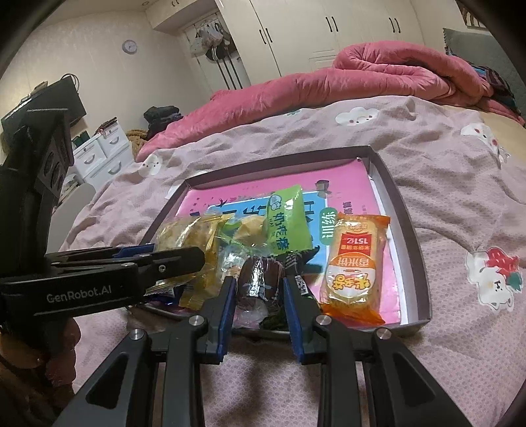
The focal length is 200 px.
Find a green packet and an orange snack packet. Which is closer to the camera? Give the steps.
Green packet: pixel (285, 223), depth ≈ 18.6 cm
Orange snack packet: pixel (349, 291), depth ≈ 11.6 cm
Comparison: 11.6 < 18.6
Answer: orange snack packet
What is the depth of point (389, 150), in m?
0.23
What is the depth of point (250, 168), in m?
0.29
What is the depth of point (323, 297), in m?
0.12
